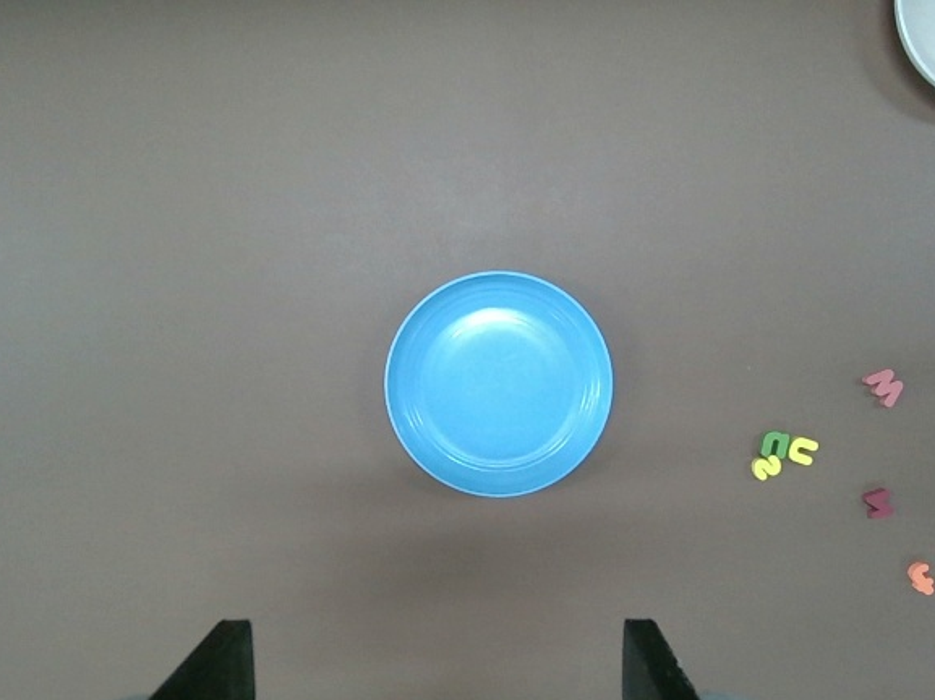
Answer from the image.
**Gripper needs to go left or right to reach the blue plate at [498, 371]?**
Right

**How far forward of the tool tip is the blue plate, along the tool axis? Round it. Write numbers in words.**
Sixteen inches

